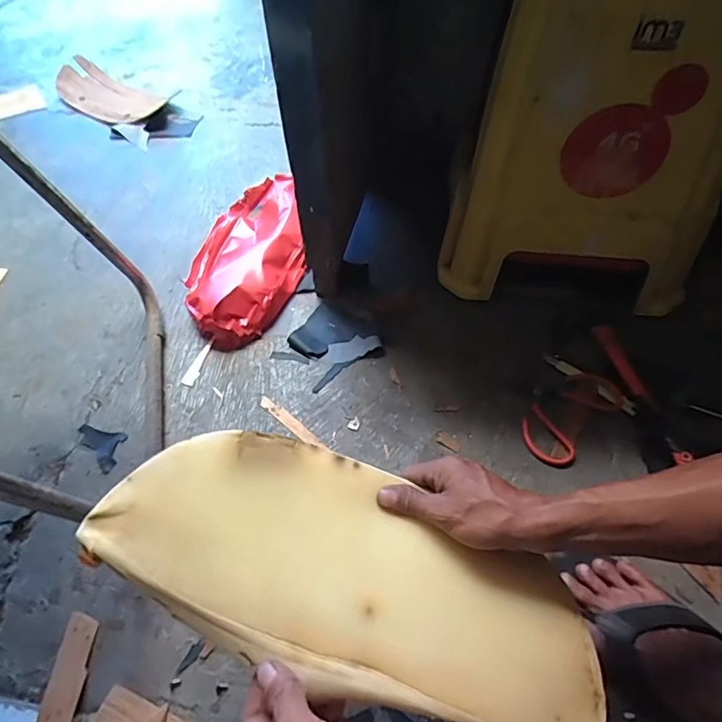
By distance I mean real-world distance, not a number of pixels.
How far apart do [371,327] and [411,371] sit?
0.314ft

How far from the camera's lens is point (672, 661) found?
488 mm

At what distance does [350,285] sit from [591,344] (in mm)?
375

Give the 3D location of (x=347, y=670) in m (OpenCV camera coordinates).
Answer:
(-0.010, 0.227, 0.370)

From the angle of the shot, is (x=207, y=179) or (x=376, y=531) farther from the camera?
(x=207, y=179)

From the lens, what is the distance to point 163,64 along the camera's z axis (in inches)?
56.07

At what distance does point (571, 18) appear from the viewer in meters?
0.507

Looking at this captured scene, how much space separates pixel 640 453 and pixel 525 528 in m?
0.357

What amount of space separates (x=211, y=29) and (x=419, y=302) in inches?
53.66

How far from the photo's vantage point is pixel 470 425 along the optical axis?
70.9cm

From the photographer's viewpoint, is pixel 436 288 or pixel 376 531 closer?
pixel 376 531

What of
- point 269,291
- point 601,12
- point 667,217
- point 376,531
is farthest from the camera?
point 269,291

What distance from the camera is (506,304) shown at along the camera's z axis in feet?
2.652

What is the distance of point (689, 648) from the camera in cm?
49.6

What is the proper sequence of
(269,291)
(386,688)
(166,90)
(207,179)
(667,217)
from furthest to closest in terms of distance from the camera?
(166,90), (207,179), (269,291), (667,217), (386,688)

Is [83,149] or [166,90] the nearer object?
[83,149]

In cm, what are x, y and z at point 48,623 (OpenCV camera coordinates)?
(-35.9, 30.1, 57.8)

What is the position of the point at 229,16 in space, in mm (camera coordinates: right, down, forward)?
(-402, -1054, 1525)

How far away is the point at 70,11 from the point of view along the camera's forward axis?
1740 mm

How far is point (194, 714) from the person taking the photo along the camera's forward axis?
1.741 ft

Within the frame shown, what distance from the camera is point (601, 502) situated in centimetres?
39.6

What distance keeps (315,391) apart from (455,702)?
0.440 meters

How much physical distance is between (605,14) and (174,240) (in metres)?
0.727
